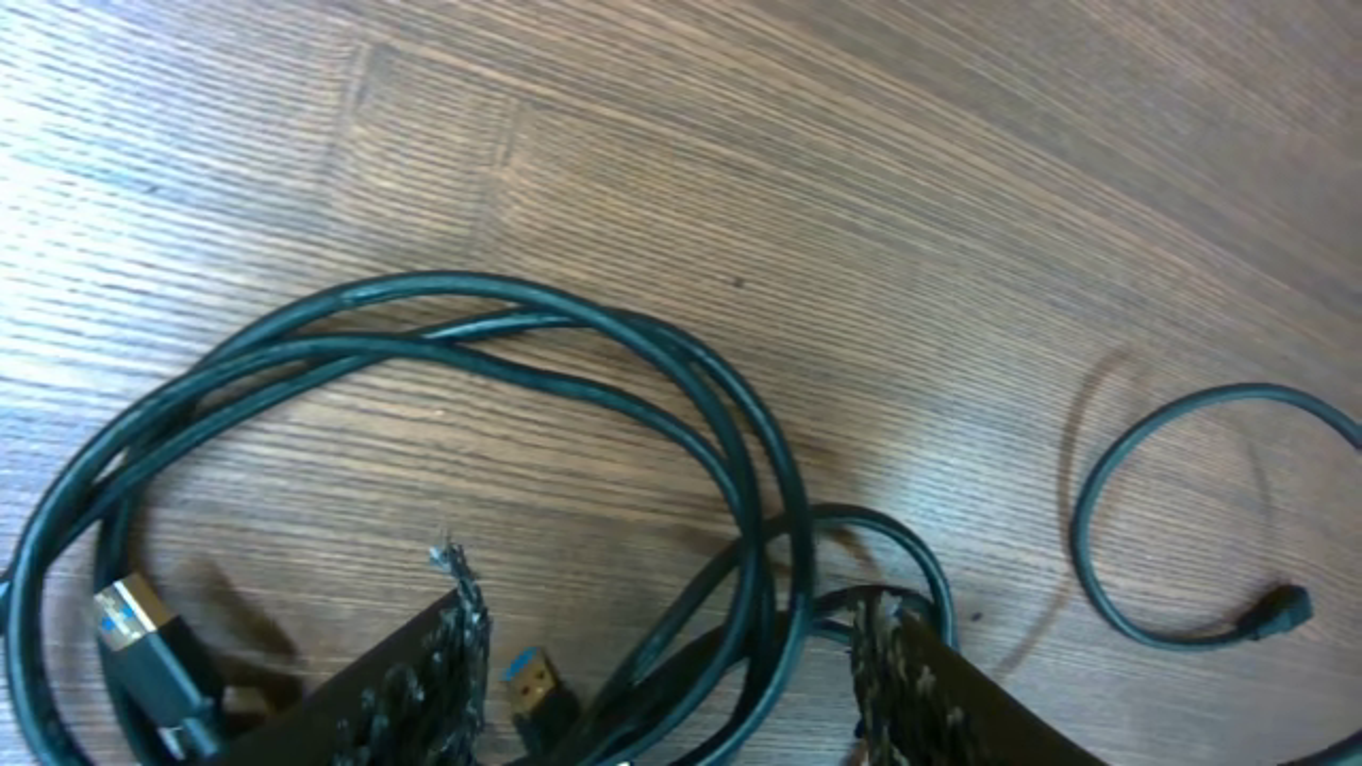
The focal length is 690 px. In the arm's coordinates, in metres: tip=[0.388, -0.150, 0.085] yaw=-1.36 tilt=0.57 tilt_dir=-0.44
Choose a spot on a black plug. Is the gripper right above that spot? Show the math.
Black plug: at (1284, 609)
Going straight down, the gripper lands at: (548, 504)
Gap right in the picture ≈ 0.323 m
Gap up in the picture ≈ -0.066 m
Picture right, in the arm's axes = (cos(yaw), sin(yaw)) = (cos(-1.36), sin(-1.36)) = (0.209, -0.978)
Picture up, in the arm's axes = (-sin(yaw), cos(yaw)) = (0.978, 0.209)
Move = gap right * picture right + gap up * picture up = 0.323 * (0.209, -0.978) + (-0.066) * (0.978, 0.209) = (0.003, -0.330) m
Target = tip + move = (0.388, -0.150) + (0.003, -0.330) = (0.391, -0.480) m
Distance to move = sqrt(0.003^2 + (-0.330)^2) = 0.330 m
Lined up (within 0.02 m)? 0.330 >= 0.02, so no
